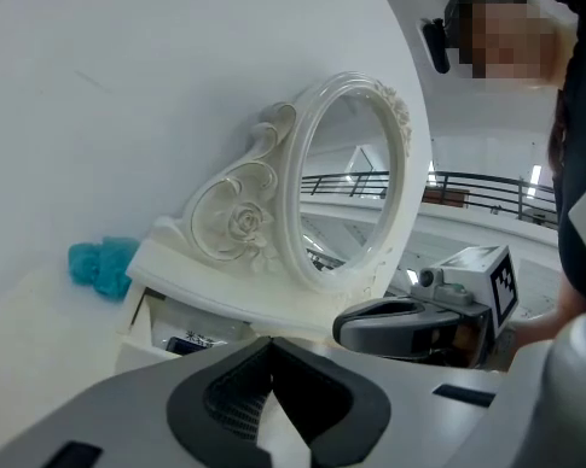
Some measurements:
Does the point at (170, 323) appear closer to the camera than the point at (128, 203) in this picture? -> yes
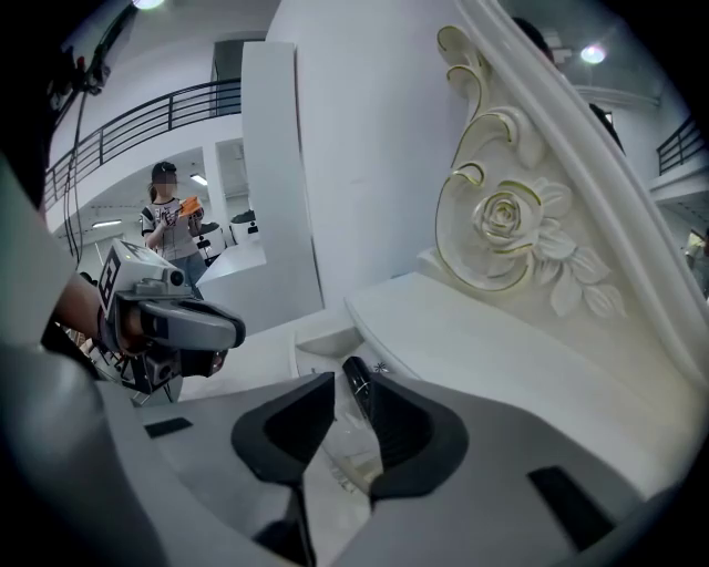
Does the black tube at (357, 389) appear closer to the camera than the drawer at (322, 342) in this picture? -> yes
